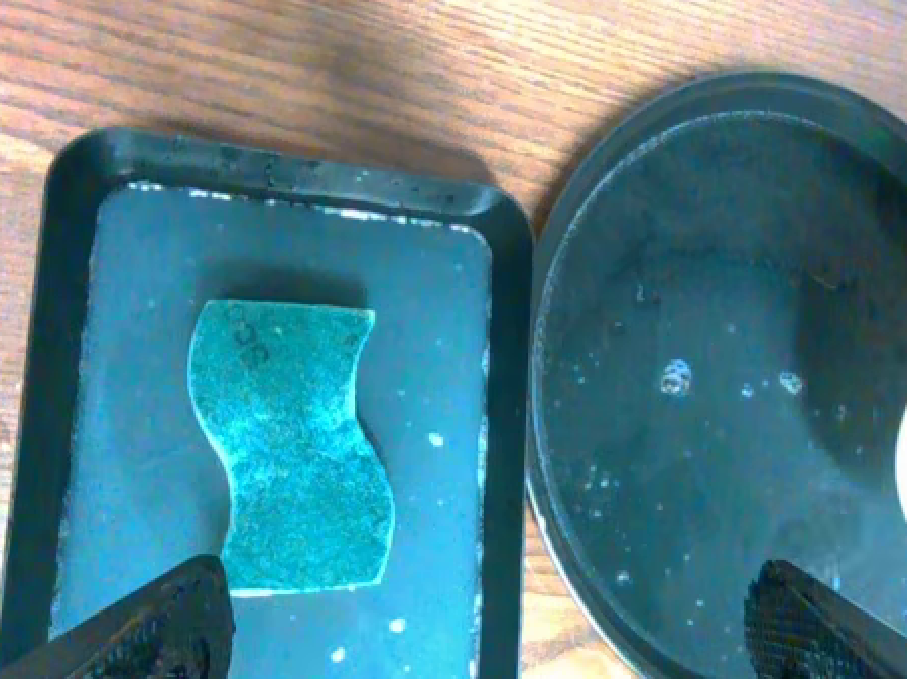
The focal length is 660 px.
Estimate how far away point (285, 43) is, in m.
0.30
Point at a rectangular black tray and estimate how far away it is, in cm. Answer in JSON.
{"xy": [426, 361], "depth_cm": 30.8}
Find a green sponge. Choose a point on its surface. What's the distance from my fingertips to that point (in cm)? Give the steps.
Where the fingertips would meet: at (484, 593), depth ≈ 9.5 cm
Green sponge: at (289, 478), depth ≈ 26.3 cm
Ahead = object depth - fingertip depth = 26.3 - 9.5 = 16.8 cm
Right of the fingertips ≈ -8.0 cm
Down from the fingertips ≈ 1.3 cm
Distance = sqrt(ahead^2 + right^2 + down^2) = sqrt(16.8^2 + (-8.0)^2 + 1.3^2) = 18.7 cm
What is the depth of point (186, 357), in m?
0.27
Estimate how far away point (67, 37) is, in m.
0.27
